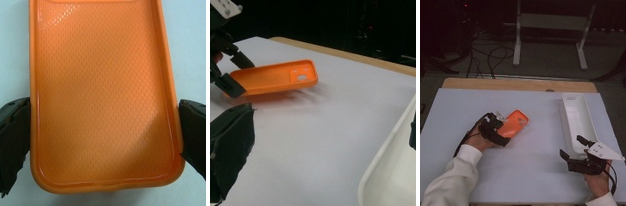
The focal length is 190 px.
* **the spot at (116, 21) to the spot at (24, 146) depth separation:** 0.025 m
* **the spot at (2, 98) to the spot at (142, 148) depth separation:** 0.041 m
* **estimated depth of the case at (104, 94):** 0.095 m
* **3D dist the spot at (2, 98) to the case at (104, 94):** 0.084 m
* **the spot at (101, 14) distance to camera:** 0.104 m
